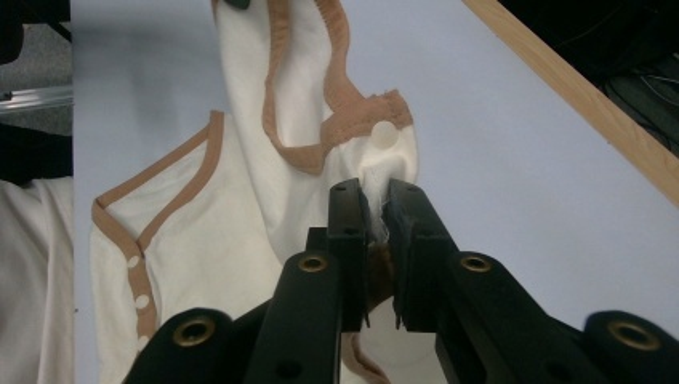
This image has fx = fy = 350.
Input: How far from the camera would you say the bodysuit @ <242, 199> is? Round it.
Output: ~28 cm
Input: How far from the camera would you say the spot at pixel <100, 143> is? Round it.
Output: ~29 cm
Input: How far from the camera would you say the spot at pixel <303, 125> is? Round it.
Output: ~15 cm
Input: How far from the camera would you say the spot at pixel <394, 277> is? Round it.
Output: ~9 cm
